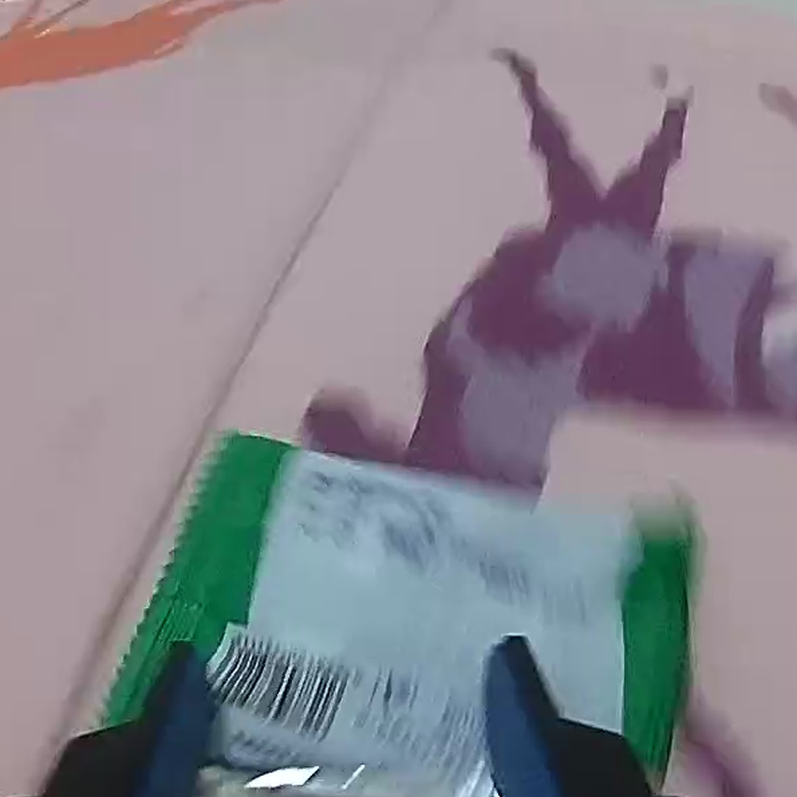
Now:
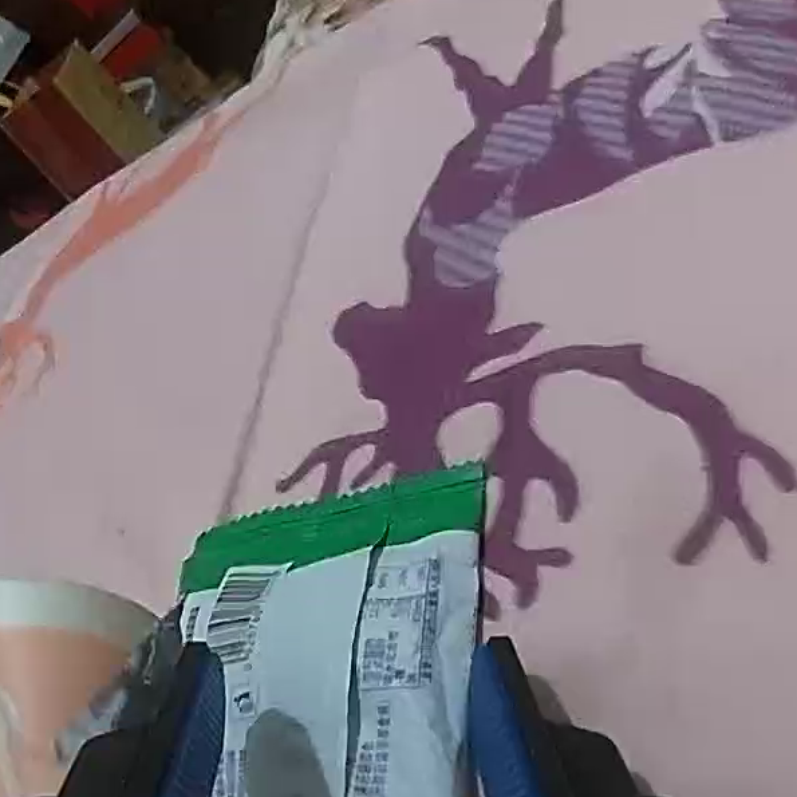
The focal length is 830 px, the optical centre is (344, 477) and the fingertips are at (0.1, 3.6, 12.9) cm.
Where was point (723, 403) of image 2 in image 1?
[757, 776]
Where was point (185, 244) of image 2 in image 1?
[122, 150]
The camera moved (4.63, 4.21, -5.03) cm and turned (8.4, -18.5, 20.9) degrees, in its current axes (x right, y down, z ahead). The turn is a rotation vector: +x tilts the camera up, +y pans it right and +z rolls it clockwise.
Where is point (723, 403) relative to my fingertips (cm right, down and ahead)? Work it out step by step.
Same point in image 1: (757, 776)
Lens distortion: too large to triangulate
Depth by eye ≈ 12.6 cm
Right of the camera ≈ 6.2 cm
Down from the camera ≈ -1.2 cm
Offset = (right, down, depth) − fingertips = (6.2, -1.2, 12.6) − (0.1, 3.6, 12.9) = (6.1, -4.8, -0.3) cm
Between the fingers? no
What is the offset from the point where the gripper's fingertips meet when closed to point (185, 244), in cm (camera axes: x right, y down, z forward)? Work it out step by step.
Same point in image 1: (122, 150)
Lens distortion: too large to triangulate
Depth by eye ≈ 30.9 cm
Right of the camera ≈ -6.2 cm
Down from the camera ≈ -9.0 cm
Offset = (right, down, depth) − fingertips = (-6.2, -9.0, 30.9) − (0.1, 3.6, 12.9) = (-6.3, -12.6, 18.0) cm
Between the fingers? no
